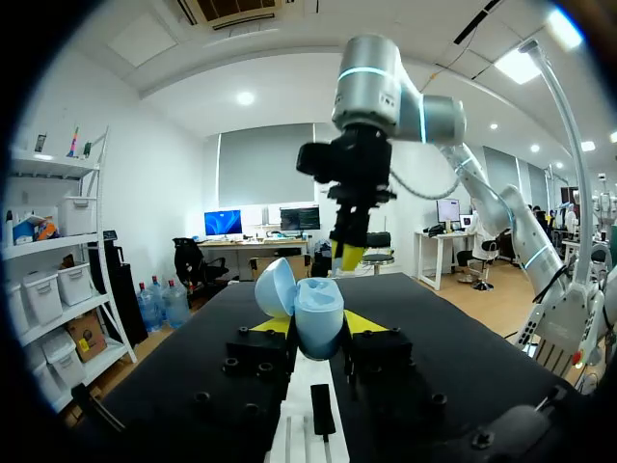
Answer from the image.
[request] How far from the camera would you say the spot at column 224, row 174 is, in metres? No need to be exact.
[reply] Around 2.8 metres
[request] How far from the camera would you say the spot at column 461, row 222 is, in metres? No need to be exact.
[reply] Around 2.5 metres
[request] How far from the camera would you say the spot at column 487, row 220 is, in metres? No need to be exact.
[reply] Around 0.5 metres
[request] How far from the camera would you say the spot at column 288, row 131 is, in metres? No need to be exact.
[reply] Around 2.8 metres
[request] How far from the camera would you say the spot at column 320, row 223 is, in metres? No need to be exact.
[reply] Around 2.7 metres
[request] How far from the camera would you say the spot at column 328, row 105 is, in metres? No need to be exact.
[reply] Around 2.3 metres
